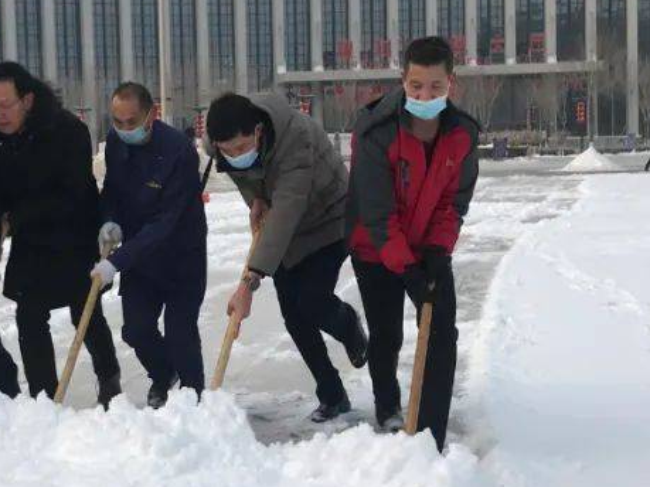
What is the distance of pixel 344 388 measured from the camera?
5338 millimetres

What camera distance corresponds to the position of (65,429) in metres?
3.80

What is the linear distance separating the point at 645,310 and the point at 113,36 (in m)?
65.6

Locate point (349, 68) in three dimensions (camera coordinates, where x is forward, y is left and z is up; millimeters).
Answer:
(70207, -1419, 10670)

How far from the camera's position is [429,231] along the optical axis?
4.25 m

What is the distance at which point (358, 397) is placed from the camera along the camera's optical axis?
548 cm

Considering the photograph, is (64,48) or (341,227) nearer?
(341,227)

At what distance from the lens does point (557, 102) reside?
68157 millimetres

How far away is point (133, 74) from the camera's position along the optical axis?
71038 millimetres

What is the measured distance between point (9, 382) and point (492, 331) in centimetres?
325

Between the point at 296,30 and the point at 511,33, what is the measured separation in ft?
43.9

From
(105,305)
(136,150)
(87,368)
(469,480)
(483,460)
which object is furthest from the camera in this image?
(105,305)

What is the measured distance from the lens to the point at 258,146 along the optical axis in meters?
4.73

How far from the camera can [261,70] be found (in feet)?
237

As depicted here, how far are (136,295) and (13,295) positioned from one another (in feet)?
1.81

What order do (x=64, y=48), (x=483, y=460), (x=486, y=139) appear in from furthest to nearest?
(x=64, y=48), (x=486, y=139), (x=483, y=460)

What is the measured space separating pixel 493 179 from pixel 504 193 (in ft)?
24.7

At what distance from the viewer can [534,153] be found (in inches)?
2227

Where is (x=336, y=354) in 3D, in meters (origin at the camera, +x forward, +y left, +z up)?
(6.62, -0.06, -0.64)

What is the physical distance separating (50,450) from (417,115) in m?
1.74

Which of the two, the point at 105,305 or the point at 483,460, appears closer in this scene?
the point at 483,460

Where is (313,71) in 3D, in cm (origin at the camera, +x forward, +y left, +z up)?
(6985, 73, 1048)
